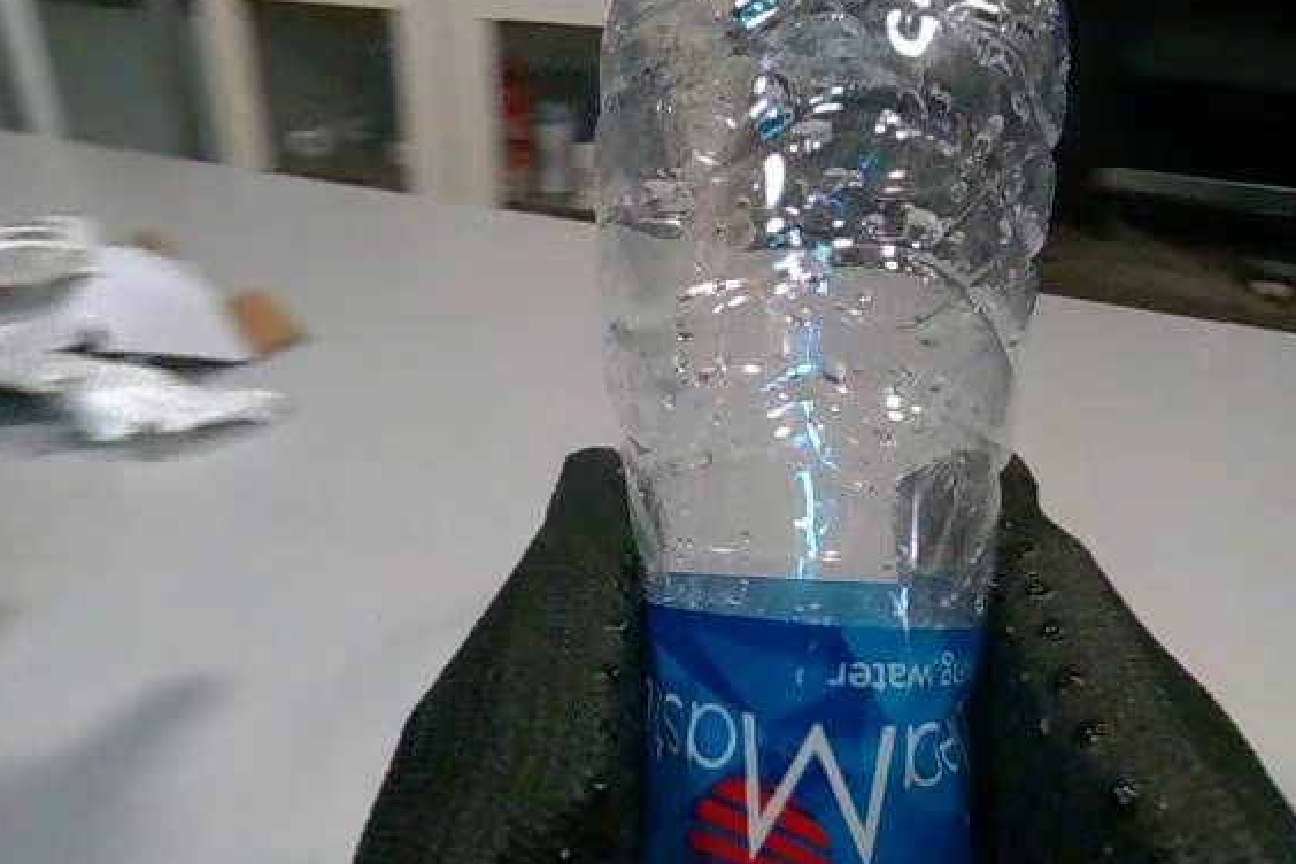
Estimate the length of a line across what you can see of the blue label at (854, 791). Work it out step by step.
Real size ≈ 2.3 cm
Edges: (648, 786), (968, 795)
Size in the image = √((968 - 648)² + (795 - 786)²) = 320 px
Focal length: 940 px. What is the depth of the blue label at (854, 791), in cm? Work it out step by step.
Depth = focal length · real size / size in the image = 940 · 2.3 / 320 = 6.8 cm
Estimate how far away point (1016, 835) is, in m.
0.065
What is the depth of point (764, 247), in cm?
7.6
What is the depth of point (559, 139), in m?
1.193
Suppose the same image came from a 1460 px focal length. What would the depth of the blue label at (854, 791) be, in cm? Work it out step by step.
Depth = focal length · real size / size in the image = 1460 · 2.3 / 320 = 10.5 cm
